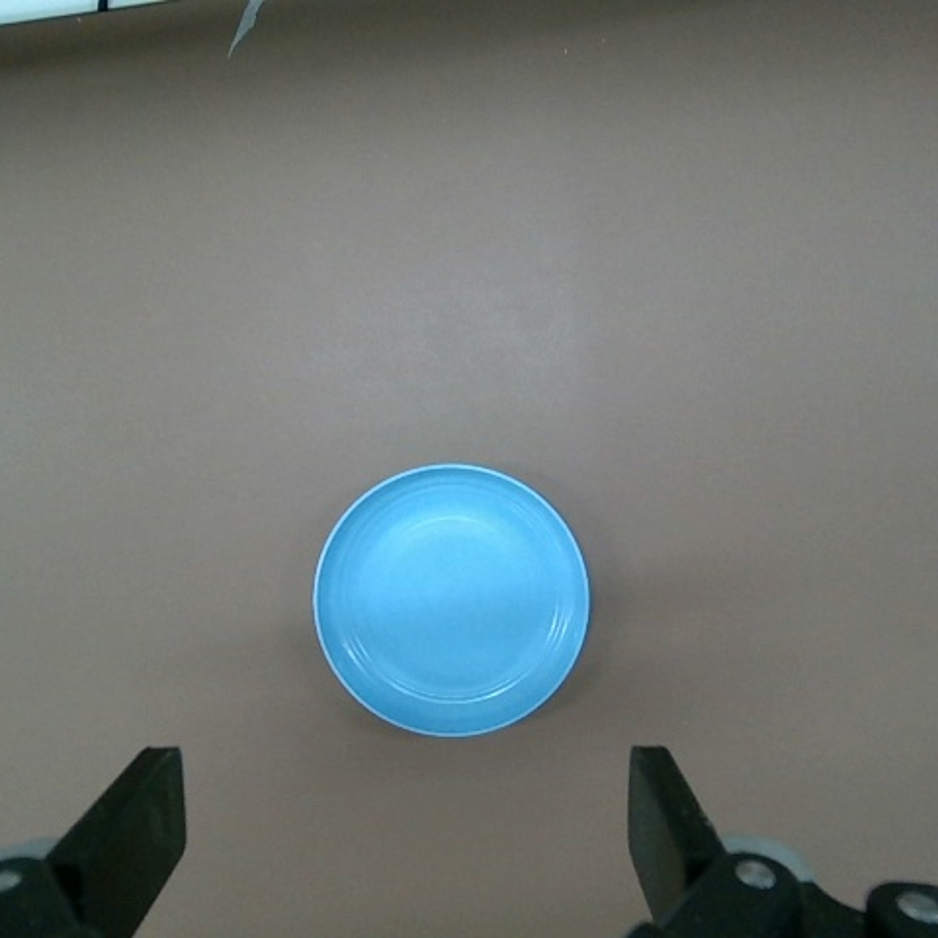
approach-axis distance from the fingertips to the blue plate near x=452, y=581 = 0.39 m
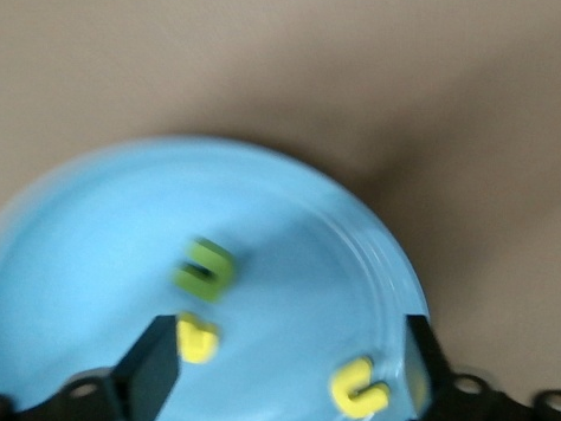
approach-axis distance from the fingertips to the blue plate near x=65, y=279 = 0.04 m
